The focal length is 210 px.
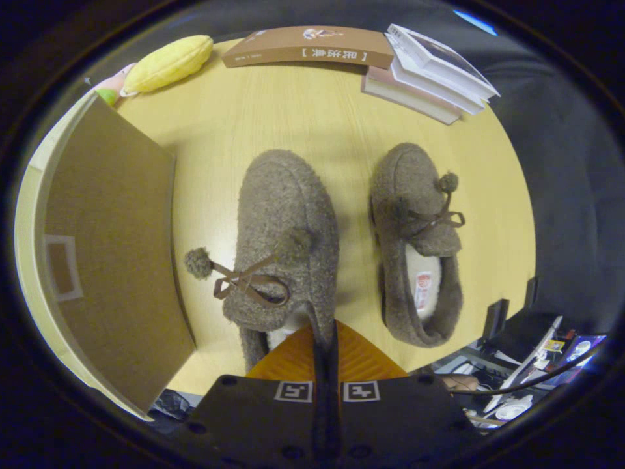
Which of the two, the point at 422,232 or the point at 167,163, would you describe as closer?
the point at 422,232

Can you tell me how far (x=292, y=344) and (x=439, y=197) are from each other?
0.18 m

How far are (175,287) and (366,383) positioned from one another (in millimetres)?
226

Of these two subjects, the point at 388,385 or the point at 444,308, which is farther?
the point at 444,308

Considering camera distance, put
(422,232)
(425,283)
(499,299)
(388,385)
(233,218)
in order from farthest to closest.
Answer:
(499,299) > (233,218) > (425,283) > (422,232) > (388,385)

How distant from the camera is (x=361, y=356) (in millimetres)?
89

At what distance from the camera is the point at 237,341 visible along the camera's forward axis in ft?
0.67

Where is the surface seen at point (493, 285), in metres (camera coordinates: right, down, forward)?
(0.298, 0.095, 0.248)

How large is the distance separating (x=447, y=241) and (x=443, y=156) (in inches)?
7.76

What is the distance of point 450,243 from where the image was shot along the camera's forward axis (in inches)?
6.03

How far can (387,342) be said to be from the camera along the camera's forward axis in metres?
0.22

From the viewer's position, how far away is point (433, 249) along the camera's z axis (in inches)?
5.97

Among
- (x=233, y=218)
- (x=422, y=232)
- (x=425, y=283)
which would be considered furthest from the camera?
(x=233, y=218)

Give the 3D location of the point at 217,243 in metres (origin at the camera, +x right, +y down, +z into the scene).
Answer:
(-0.100, 0.010, 0.208)

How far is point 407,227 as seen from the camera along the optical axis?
0.529ft

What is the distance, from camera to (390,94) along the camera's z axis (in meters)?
0.24

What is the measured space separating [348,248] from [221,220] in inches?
5.57

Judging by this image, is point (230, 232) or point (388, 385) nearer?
point (388, 385)

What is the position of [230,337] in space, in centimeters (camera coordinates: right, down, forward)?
(-9.5, 13.0, 20.3)

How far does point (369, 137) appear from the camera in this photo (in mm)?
244

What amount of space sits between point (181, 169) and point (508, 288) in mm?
553

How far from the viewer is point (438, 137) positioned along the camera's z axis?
0.862 feet

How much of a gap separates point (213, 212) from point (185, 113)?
18.3 centimetres
